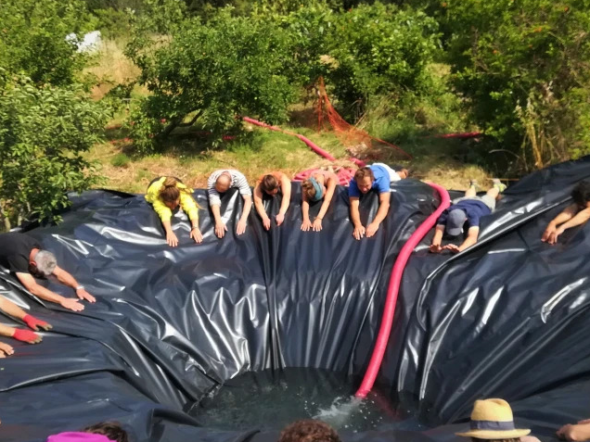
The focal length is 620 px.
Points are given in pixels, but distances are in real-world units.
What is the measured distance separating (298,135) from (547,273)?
19.0 ft

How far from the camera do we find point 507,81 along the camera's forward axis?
7.82 meters

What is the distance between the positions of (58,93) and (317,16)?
20.7ft

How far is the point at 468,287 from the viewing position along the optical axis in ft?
17.9

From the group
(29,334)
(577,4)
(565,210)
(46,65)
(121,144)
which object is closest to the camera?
(29,334)

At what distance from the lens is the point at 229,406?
5290 mm

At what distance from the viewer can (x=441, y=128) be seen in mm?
10518

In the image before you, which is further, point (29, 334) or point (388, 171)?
point (388, 171)

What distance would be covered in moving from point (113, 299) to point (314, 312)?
1.83m

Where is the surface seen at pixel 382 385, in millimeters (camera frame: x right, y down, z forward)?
(758, 1416, 5332)

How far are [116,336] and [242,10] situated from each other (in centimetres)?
1977

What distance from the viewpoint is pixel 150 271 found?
19.4 feet

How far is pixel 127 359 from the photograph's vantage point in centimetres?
511

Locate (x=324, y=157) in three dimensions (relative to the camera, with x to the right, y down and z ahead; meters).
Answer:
(0.46, -0.99, 9.76)

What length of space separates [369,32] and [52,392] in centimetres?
830

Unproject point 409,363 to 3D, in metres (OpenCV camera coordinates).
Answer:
(0.99, 1.23, 5.32)

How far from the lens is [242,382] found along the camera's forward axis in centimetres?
561

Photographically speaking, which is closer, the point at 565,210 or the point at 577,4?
the point at 565,210

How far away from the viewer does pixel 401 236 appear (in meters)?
5.99

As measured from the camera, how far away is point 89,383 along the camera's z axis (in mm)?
4439

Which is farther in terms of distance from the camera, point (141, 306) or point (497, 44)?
point (497, 44)

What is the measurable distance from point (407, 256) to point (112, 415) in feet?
9.70

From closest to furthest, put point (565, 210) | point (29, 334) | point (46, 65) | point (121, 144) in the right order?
point (29, 334) → point (565, 210) → point (46, 65) → point (121, 144)
